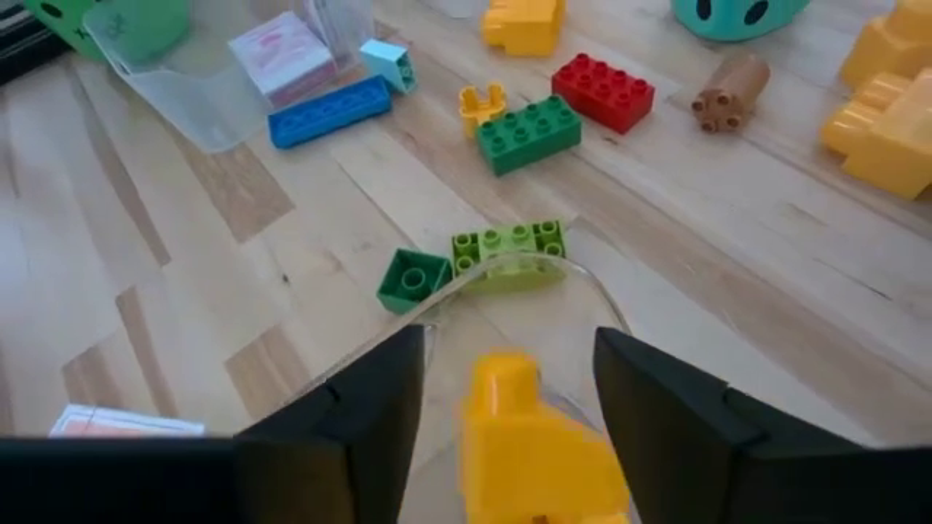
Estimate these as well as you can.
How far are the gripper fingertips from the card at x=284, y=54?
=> Approx. 38.9 centimetres.
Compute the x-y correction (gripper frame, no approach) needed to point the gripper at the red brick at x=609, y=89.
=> 8.4 centimetres to the right and 5.4 centimetres up.
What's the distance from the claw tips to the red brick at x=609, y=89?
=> Approx. 25.8 centimetres.
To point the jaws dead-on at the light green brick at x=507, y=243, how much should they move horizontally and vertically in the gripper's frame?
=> 1.3 centimetres to the right and 2.8 centimetres down.
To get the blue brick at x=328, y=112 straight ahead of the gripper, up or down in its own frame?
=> Up.
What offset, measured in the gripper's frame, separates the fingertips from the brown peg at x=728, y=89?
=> 14.8 centimetres to the right, 5.4 centimetres up and 20.8 centimetres forward.
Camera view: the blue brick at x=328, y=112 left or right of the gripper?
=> Left.
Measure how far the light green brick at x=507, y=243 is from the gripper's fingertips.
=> Approx. 16.1 centimetres.
